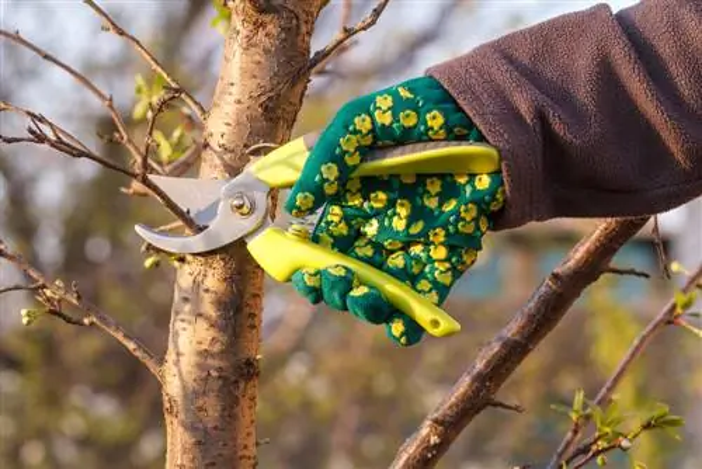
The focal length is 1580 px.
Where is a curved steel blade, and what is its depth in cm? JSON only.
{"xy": [219, 222], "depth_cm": 92.1}
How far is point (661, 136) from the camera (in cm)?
88.6
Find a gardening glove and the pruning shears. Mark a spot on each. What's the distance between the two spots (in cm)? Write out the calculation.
Gardening glove: pixel (392, 204), depth: about 87.8 cm
Pruning shears: pixel (292, 240), depth: about 88.0 cm
Gap in the image plane: about 5.9 cm
Depth gap = 88.0 - 87.8 = 0.2 cm
Straight-line distance = sqrt(gap in the image plane^2 + depth gap^2) = sqrt(5.9^2 + 0.2^2) = 5.9 cm
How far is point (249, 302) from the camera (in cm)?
96.1
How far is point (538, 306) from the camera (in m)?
1.064
